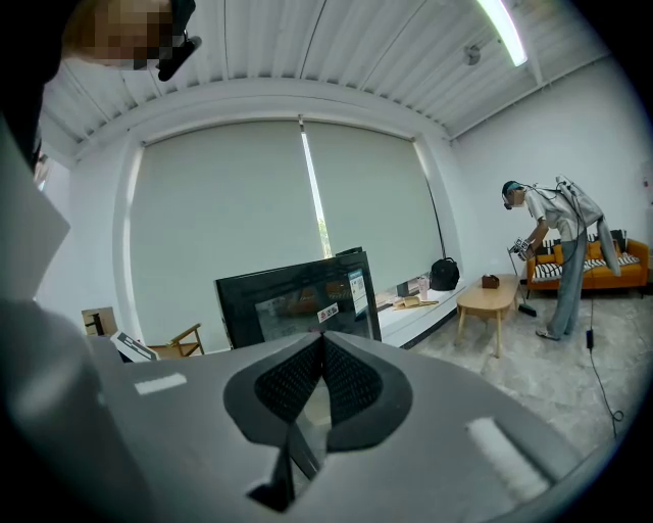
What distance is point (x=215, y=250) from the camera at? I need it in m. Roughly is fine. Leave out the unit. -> 1.05
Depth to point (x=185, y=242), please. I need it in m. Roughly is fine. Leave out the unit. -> 0.97
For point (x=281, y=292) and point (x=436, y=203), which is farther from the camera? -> point (x=436, y=203)
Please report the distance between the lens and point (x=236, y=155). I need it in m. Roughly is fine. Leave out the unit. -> 1.12
